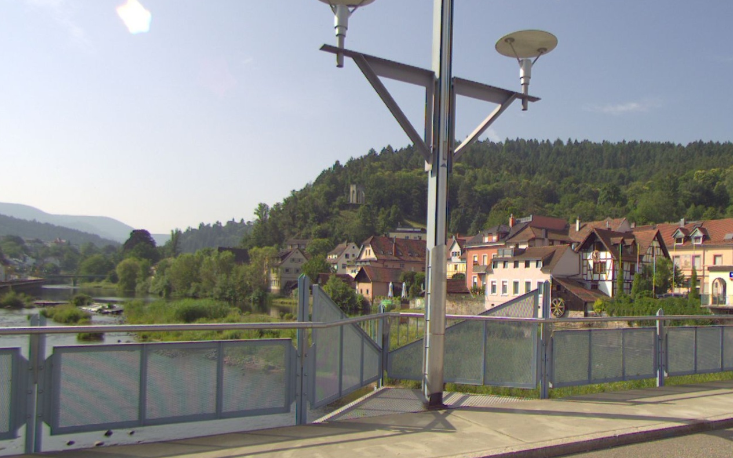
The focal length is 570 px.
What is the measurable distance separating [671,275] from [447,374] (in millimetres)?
76962

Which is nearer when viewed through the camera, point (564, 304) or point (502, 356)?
point (502, 356)

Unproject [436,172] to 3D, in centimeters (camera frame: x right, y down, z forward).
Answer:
(82, -63, 660)

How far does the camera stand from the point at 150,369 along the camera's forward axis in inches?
209

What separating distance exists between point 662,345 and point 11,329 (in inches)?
313

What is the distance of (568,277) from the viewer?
7328cm

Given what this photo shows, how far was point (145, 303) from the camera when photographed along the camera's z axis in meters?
77.4

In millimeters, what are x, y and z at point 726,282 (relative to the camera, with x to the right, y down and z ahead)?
(35976, 4970, 53354)

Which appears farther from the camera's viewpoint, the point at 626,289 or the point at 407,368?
the point at 626,289

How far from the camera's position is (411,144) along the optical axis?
21.9ft

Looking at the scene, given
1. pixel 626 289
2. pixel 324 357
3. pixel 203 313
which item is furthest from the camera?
pixel 626 289

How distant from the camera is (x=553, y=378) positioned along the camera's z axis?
7.10 m

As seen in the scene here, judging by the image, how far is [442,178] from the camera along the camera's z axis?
6.72m

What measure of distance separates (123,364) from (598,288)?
75.5m

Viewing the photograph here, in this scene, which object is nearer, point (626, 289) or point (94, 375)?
point (94, 375)

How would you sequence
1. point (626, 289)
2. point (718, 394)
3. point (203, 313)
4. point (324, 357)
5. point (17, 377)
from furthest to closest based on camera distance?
point (626, 289)
point (203, 313)
point (718, 394)
point (324, 357)
point (17, 377)

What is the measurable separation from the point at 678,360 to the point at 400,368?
14.2ft

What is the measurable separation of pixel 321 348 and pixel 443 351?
2.01m

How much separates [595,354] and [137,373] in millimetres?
5669

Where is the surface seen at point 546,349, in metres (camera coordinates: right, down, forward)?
(2.35, 1.50, 7.14)

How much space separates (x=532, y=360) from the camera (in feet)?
23.1

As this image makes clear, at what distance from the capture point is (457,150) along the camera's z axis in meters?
6.98

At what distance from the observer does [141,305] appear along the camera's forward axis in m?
77.4
